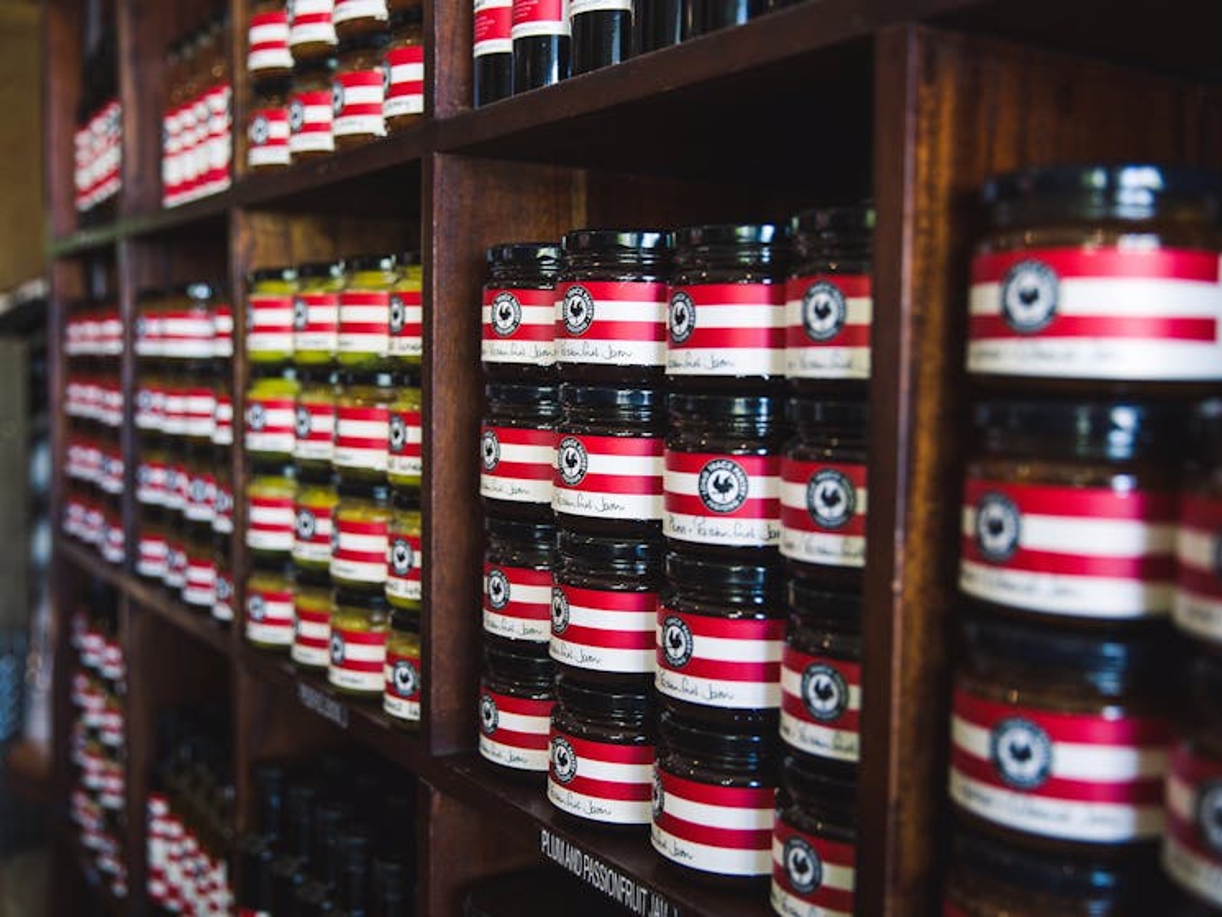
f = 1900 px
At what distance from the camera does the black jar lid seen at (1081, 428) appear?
About 0.706 metres.

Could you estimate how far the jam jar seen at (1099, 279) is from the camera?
About 0.699 metres.

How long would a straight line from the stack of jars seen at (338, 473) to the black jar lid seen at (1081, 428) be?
About 0.639 metres.

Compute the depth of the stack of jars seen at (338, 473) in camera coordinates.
About 1.239 metres.

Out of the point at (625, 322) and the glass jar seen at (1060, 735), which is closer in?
The glass jar seen at (1060, 735).

